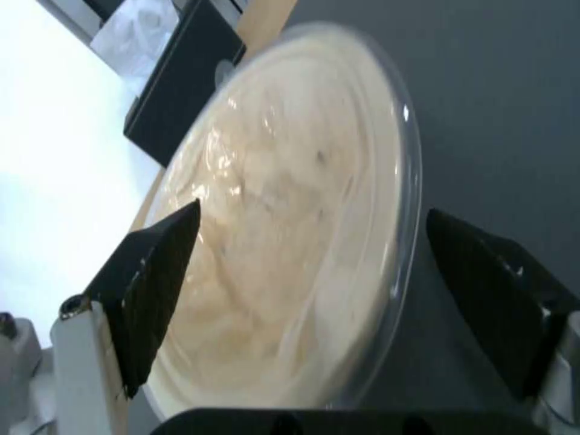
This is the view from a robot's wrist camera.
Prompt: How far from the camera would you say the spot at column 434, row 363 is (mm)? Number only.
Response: 120

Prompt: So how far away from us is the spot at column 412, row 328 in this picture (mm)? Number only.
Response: 131

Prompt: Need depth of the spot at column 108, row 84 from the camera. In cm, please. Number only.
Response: 53.9

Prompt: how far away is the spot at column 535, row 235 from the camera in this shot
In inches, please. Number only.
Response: 4.4

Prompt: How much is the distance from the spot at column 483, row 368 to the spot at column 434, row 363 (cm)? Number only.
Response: 1.7

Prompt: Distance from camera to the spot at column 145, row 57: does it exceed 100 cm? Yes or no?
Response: no

